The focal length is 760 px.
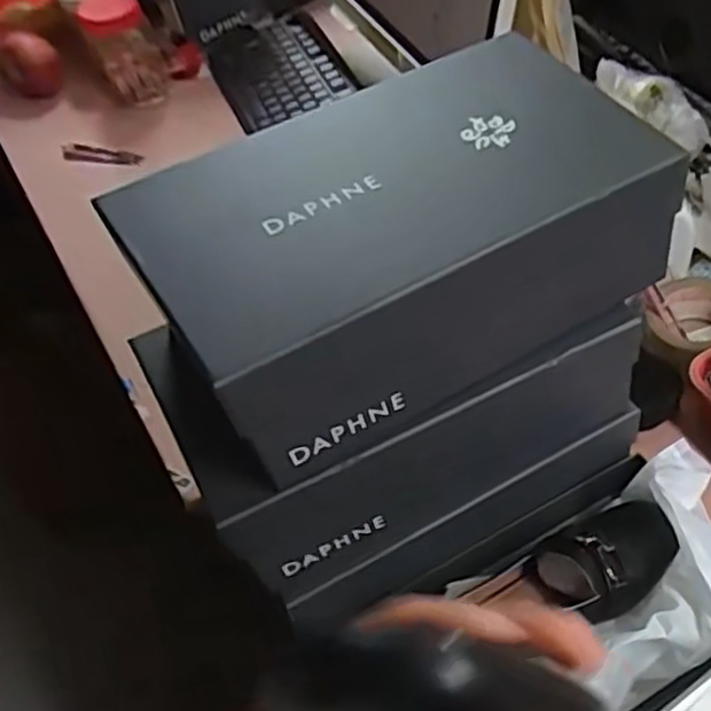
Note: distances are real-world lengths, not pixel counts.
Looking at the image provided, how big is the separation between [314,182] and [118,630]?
4.606ft

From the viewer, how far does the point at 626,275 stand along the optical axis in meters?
0.501

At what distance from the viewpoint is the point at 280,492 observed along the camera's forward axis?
45.3 centimetres

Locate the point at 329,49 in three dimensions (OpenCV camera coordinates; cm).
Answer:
(-0.8, -34.8, 104.3)

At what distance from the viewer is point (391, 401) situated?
1.499ft

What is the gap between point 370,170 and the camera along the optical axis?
1.582ft

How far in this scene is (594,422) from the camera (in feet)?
1.800

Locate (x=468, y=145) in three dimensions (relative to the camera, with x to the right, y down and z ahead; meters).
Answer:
(0.075, -0.121, 0.490)

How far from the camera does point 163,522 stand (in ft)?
5.321

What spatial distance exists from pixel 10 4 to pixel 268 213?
3.088 ft

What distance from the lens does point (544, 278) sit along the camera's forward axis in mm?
472

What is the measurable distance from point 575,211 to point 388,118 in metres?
0.128

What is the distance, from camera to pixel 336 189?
18.60 inches

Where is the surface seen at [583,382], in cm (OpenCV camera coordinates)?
(16.1, 1.9, 51.7)

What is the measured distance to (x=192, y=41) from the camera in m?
1.123
